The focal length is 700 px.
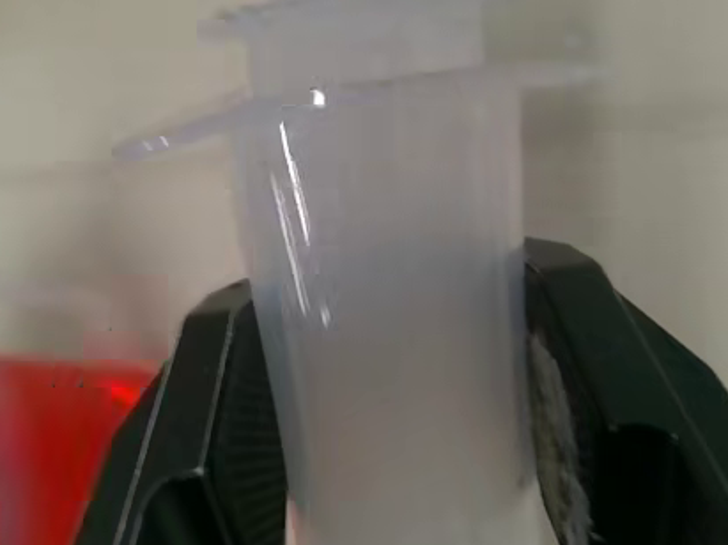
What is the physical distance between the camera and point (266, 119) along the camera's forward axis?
7.4cm

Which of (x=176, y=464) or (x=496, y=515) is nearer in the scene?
(x=176, y=464)

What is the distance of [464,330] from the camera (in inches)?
3.14

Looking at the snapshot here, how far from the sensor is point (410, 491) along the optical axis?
8.4 centimetres

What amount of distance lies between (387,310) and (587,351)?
2.2cm

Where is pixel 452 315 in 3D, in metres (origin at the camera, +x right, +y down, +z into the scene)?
(0.010, 0.005, 0.079)

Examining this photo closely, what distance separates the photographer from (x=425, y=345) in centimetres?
8.0

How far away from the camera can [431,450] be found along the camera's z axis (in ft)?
0.272

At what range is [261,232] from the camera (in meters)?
0.078

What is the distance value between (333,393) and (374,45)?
0.039 m

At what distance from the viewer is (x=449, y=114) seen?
0.242 ft

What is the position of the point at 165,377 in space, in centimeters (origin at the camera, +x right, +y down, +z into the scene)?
(-2.0, 1.1, 7.1)

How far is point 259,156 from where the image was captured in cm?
7.5

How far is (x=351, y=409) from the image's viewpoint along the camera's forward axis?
0.082 metres

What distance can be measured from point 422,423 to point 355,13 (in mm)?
46

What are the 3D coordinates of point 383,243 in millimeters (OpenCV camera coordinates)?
(2, -3, 77)
